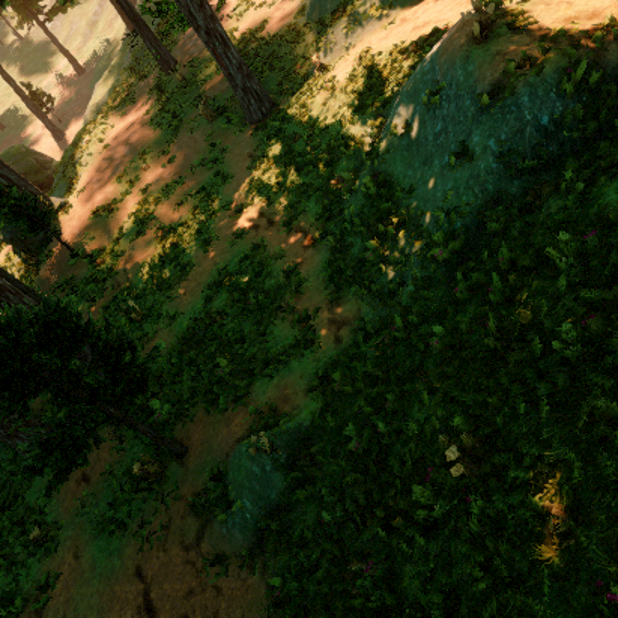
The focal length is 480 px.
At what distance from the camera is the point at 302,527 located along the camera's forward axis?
8.38 meters

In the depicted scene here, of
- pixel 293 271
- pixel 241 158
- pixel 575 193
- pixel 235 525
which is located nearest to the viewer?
pixel 575 193

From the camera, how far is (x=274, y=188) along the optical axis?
1630 cm

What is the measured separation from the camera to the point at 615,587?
9.64ft

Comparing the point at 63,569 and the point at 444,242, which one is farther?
the point at 63,569

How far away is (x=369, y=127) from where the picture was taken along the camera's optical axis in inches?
530

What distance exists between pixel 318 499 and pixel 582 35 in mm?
9475

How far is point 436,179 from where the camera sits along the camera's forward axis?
33.7ft

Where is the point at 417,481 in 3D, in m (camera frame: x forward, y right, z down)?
(6.40, 1.52, 2.43)

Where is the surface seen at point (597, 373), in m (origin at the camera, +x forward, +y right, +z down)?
(4.34, 2.74, 0.62)

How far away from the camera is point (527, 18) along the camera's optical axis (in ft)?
32.1

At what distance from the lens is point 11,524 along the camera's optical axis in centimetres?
1224

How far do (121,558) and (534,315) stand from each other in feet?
31.4

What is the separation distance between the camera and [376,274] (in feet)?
35.6

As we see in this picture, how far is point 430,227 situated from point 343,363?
3.18m

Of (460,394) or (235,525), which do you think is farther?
(235,525)

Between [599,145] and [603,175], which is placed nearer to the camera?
[603,175]

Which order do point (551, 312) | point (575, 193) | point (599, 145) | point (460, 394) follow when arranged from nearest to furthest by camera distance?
1. point (551, 312)
2. point (460, 394)
3. point (575, 193)
4. point (599, 145)

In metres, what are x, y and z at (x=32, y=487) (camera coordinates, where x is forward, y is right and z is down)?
(12.80, -7.30, 4.80)

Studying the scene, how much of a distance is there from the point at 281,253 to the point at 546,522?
10.5 metres

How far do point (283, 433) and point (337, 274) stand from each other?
4.37 meters

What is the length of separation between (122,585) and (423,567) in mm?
6829

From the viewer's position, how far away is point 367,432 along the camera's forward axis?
8.33 metres
